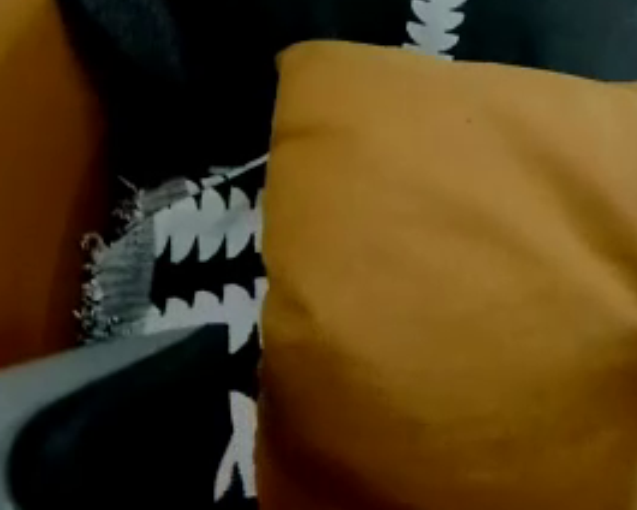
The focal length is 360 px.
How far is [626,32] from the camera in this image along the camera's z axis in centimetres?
23.1

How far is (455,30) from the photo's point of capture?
8.91 inches

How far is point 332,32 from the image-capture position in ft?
0.719

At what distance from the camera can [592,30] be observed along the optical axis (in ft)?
0.751

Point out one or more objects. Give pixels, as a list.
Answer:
- cushion (491, 335)

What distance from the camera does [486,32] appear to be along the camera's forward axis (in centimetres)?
22.9
